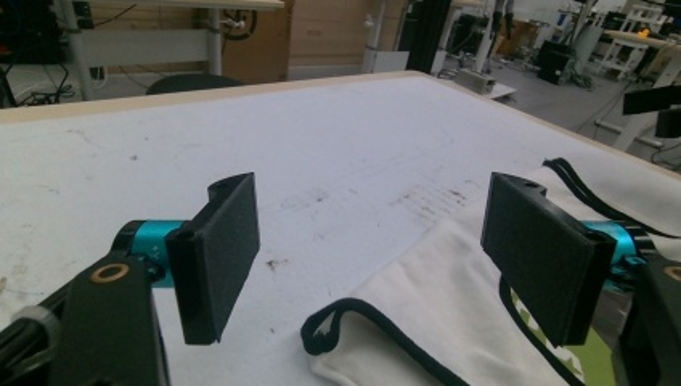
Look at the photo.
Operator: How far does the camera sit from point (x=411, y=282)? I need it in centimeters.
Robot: Maybe 21.1 centimeters.
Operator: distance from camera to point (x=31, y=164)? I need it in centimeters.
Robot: Approximately 24.4 centimeters.
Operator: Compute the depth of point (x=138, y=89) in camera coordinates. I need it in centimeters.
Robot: 178.5 centimeters or so.
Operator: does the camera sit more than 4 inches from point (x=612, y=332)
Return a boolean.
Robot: true
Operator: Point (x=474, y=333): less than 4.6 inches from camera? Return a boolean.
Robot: false
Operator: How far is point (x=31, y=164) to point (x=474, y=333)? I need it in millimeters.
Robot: Somewhere around 311 millimeters.
